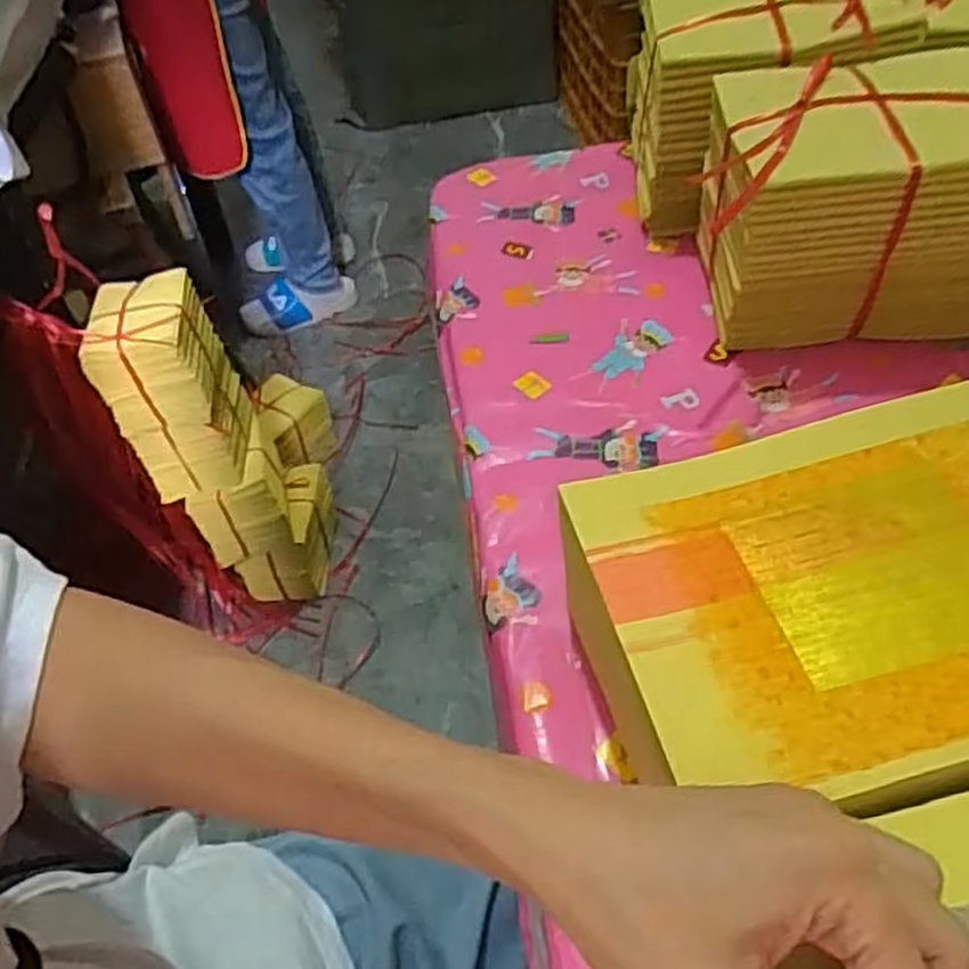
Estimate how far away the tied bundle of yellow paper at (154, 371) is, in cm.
119.2
